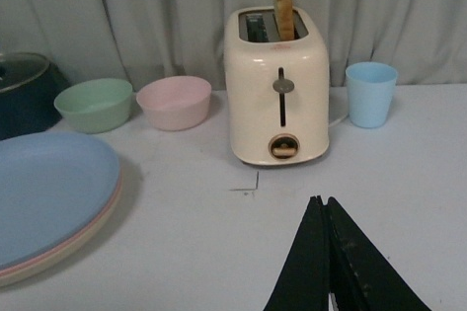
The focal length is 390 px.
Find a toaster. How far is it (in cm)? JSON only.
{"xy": [277, 79], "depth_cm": 45.1}
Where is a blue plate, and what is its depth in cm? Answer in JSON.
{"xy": [32, 190], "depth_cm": 48.6}
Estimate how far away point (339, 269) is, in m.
0.08
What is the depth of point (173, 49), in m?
0.66
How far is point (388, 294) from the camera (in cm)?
6.6
